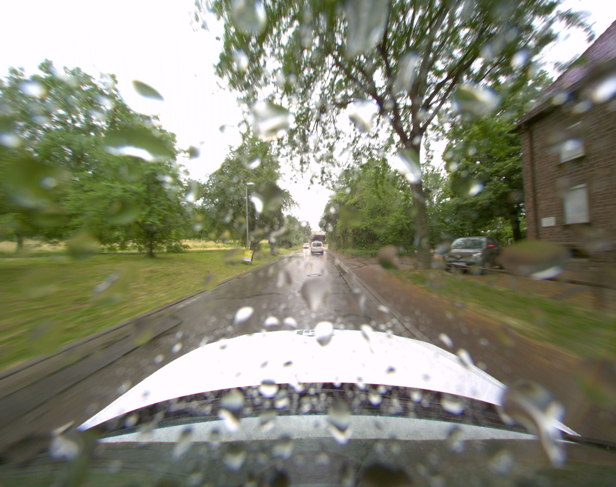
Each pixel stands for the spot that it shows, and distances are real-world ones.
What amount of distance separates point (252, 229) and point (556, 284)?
81.5 feet

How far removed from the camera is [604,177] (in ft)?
34.7

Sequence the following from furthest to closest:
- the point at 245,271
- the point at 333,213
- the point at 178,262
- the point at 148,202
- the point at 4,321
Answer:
the point at 333,213 → the point at 245,271 → the point at 178,262 → the point at 148,202 → the point at 4,321

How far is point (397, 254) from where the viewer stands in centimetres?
2039

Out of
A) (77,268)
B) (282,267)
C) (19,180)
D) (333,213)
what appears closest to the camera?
(19,180)

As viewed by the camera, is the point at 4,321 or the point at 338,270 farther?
the point at 338,270

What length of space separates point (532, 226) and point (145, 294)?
20205 mm

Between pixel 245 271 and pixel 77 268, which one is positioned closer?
pixel 77 268

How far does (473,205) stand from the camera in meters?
20.8

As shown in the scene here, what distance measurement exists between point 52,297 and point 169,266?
529cm

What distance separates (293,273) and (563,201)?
49.1 ft

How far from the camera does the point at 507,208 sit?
23.9 m

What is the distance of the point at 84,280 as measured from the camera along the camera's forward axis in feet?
22.5

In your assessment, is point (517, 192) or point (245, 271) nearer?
point (245, 271)

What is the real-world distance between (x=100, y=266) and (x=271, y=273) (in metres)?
6.83

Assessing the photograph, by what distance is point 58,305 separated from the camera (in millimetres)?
5203

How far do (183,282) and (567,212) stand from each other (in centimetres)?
1917

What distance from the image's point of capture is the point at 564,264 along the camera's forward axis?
35.4 ft

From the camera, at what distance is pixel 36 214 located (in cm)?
723

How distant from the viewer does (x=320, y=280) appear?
9.14m

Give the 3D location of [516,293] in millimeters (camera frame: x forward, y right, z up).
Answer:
(5484, 4855, -1202)

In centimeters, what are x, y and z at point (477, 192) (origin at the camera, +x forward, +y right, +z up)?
(2065, 1476, 437)

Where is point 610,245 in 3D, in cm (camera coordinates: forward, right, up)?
(1036, 1340, -16)
